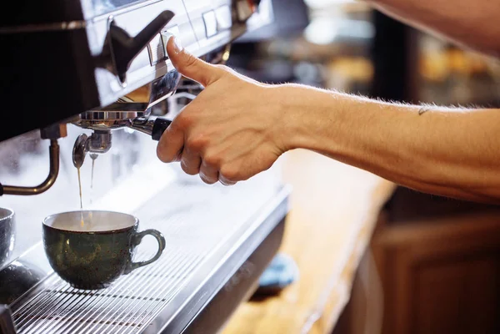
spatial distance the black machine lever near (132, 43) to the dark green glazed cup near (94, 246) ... 25 centimeters
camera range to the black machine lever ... 95 centimeters
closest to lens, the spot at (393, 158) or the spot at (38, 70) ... the spot at (38, 70)
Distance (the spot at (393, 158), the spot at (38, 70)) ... 47 centimeters
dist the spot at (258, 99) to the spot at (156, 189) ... 37 centimeters
